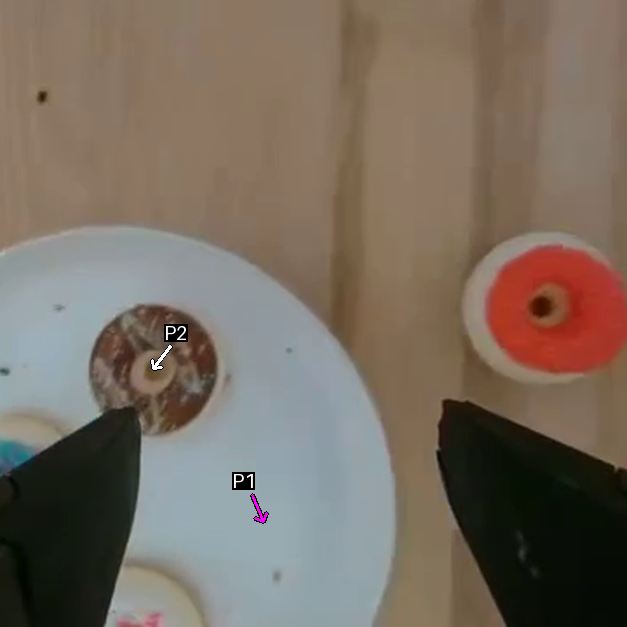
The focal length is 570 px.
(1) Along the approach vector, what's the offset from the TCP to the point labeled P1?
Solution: 7.4 centimeters
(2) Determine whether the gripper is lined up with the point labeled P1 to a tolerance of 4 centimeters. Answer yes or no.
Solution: No
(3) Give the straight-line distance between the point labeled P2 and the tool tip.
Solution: 9.4 centimeters
